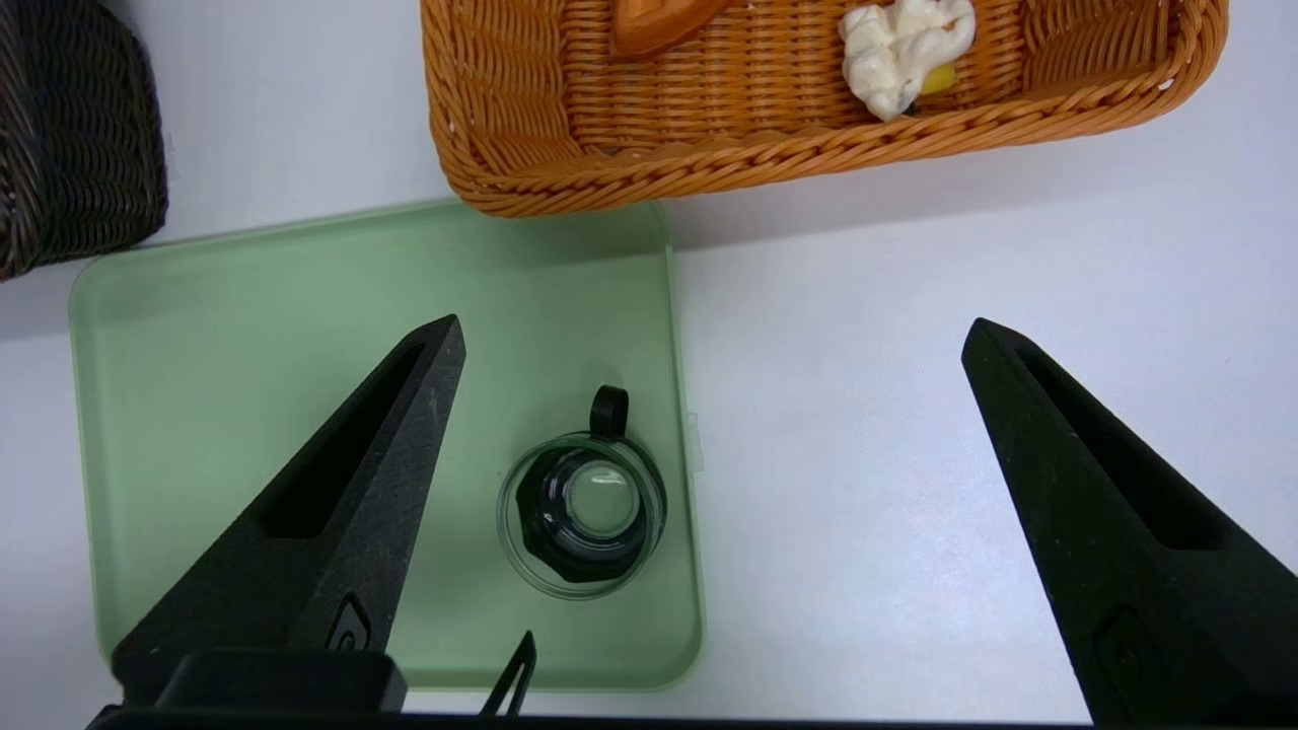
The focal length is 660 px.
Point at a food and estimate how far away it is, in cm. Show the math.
Location: (904, 39)
Opposite edges: (844, 64), (960, 55)
Apparent size = √((960 − 844)² + (64 − 55)²) = 116 px
Physical size ≈ 4.8 cm
Distance from the camera = focal length × physical size / apparent size = 660 × 4.8 / 116 = 27.3 cm
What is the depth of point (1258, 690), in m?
0.060
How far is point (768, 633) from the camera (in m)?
0.339
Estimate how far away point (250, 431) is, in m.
0.397
